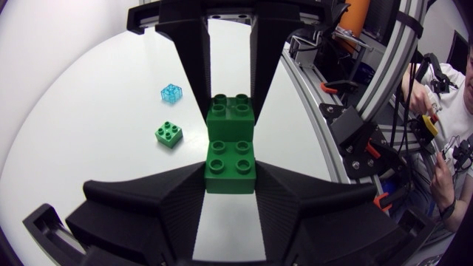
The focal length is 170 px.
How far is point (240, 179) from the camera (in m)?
0.099
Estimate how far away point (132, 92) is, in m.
0.338
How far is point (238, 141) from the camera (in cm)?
11.9
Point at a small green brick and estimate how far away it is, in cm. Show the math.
Position in the image: (169, 133)
Opposite edges: (160, 126), (177, 142)
Size in pixels = √((177 - 160)² + (142 - 126)²) = 23 px
True size ≈ 3.6 cm
Depth = focal length · true size / size in pixels = 170 · 3.6 / 23 = 26.6 cm
